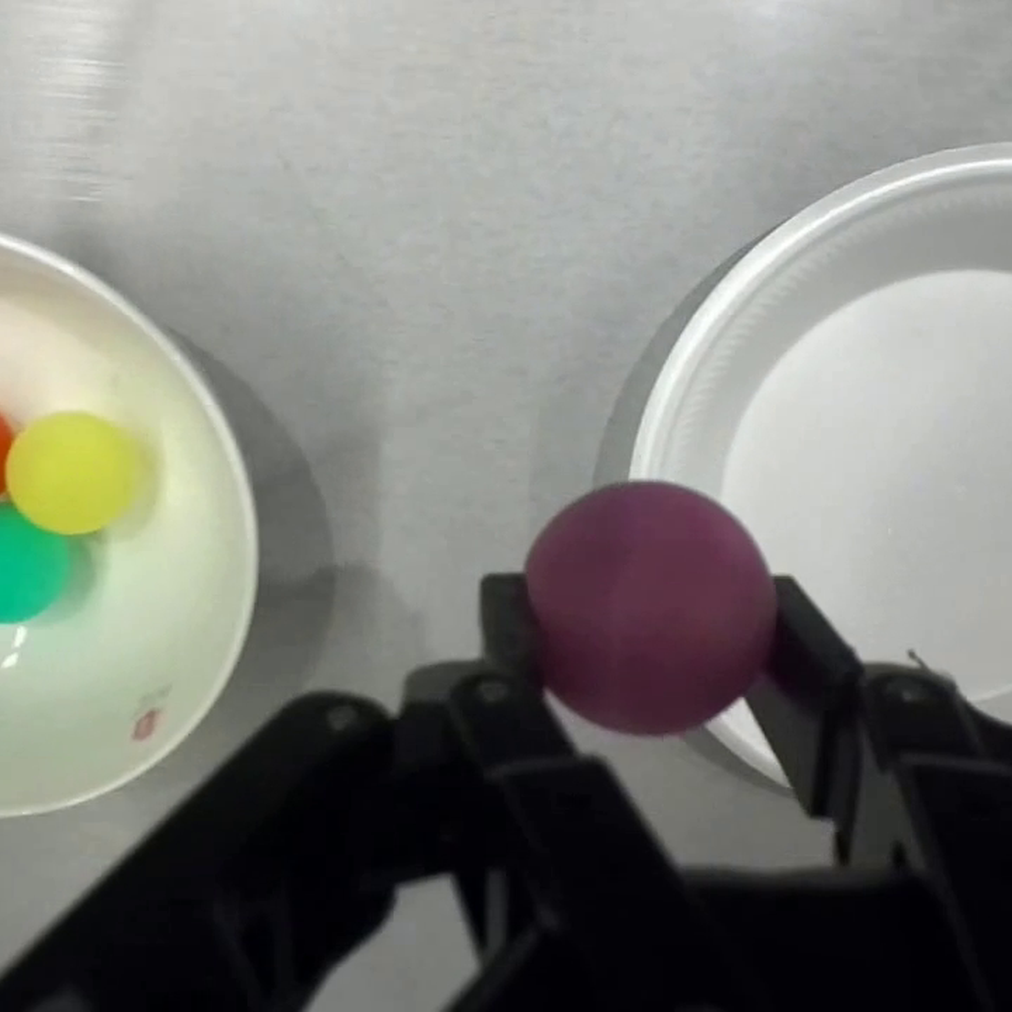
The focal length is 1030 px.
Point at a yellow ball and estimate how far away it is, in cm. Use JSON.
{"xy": [75, 472], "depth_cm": 32.2}
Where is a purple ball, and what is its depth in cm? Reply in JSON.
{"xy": [650, 607], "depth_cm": 15.1}
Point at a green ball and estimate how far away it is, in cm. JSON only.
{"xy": [6, 564], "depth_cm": 32.7}
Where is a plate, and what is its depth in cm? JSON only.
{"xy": [946, 464], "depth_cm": 35.4}
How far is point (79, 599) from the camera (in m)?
0.360
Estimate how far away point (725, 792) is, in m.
0.394
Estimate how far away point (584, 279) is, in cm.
34.2
